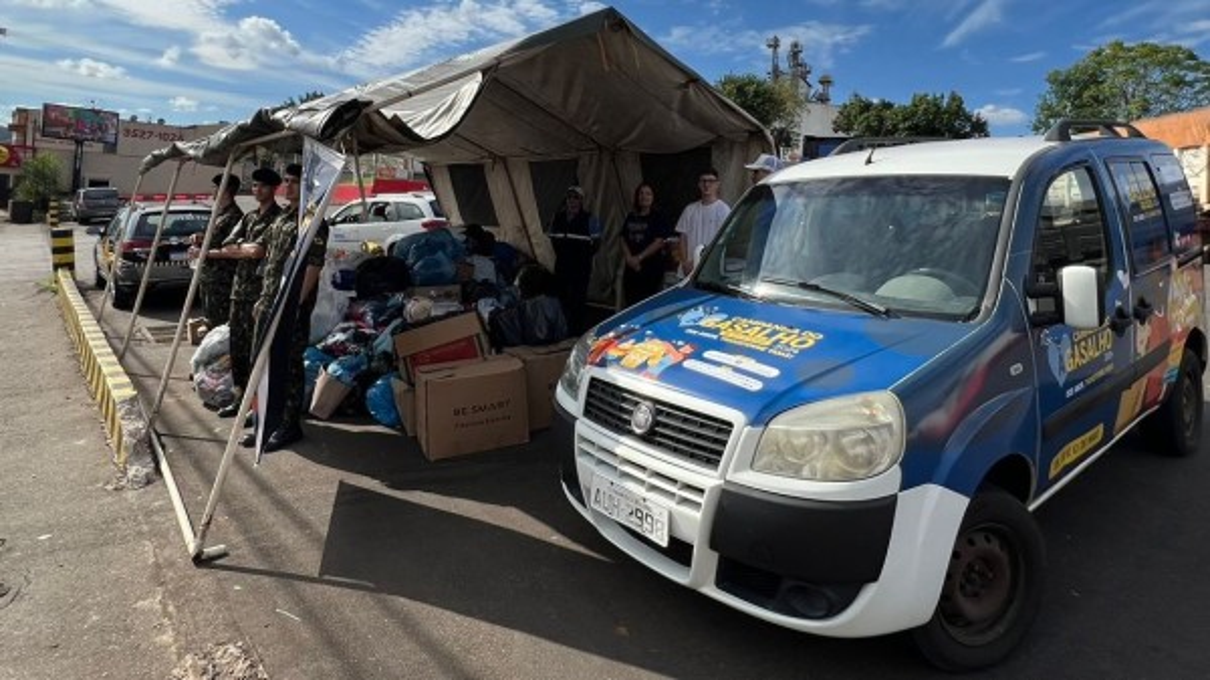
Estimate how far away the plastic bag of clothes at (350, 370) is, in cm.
608.6
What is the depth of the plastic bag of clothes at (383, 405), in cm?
565.6
